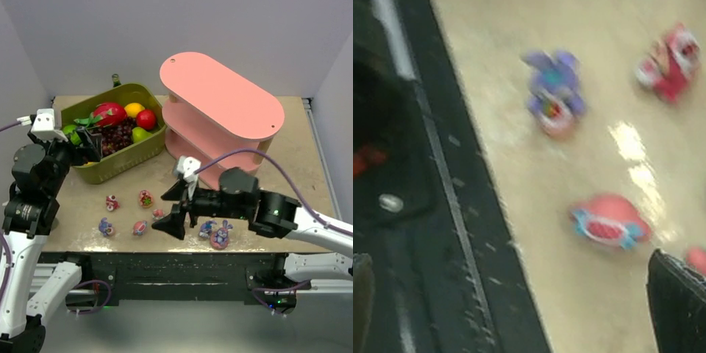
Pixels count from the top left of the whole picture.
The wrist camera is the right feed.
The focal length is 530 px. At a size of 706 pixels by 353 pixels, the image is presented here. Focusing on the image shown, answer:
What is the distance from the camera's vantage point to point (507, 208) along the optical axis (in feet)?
1.42

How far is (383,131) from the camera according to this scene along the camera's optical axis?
44.2cm

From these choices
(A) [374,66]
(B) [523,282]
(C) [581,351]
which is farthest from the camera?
(B) [523,282]

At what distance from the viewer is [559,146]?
444 mm

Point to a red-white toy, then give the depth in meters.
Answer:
(667, 62), 0.405 meters

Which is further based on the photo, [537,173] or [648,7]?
[648,7]

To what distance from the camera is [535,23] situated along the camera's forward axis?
49.0 cm

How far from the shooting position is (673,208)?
16.20 inches

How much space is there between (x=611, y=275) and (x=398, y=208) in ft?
0.59

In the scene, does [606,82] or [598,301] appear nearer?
[598,301]

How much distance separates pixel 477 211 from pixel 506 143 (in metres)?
0.06

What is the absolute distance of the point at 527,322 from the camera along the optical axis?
1.312 feet

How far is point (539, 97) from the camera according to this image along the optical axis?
42.1 centimetres

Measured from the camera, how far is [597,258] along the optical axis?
0.41m

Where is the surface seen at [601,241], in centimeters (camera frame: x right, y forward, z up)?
(4.9, 36.3, -4.5)

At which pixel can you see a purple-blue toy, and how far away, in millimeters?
(552, 92), 411 millimeters

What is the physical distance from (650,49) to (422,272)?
0.881 ft

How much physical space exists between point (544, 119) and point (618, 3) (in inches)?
5.44

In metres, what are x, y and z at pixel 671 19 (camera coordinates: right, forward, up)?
(0.123, 0.470, 0.136)
